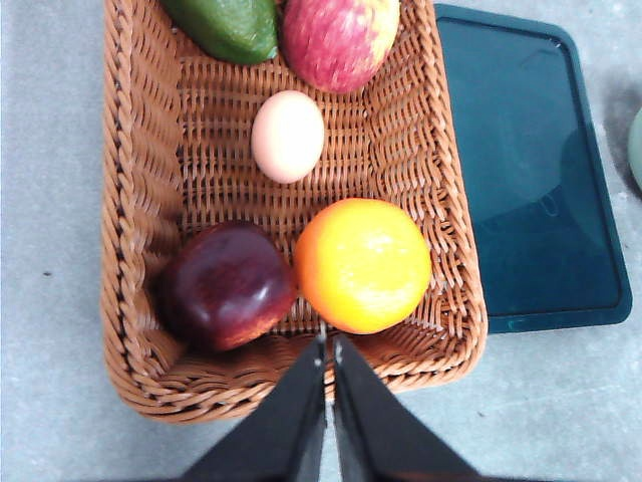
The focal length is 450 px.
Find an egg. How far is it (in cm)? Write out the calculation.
Pixel: (288, 136)
Edges: (287, 90), (287, 183)
Apparent size = 183 - 90 = 93 px
Physical size: about 5.7 cm
Distance = focal length * physical size / apparent size = 450 * 5.7 / 93 = 27.6 cm
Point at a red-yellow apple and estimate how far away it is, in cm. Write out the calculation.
Pixel: (338, 40)
Edges: (282, 47), (391, 47)
Apparent size = 391 - 282 = 109 px
Physical size: about 6.9 cm
Distance = focal length * physical size / apparent size = 450 * 6.9 / 109 = 28.5 cm
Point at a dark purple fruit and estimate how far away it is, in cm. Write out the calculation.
Pixel: (226, 285)
Edges: (173, 332), (275, 247)
Apparent size = sqrt((275 - 173)^2 + (332 - 247)^2) = 133 px
Physical size: about 6.5 cm
Distance = focal length * physical size / apparent size = 450 * 6.5 / 133 = 22.0 cm
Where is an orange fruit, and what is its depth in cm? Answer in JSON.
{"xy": [363, 264], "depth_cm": 23.9}
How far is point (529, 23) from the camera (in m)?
0.416
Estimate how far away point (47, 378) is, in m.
0.243
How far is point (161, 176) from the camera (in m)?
0.252
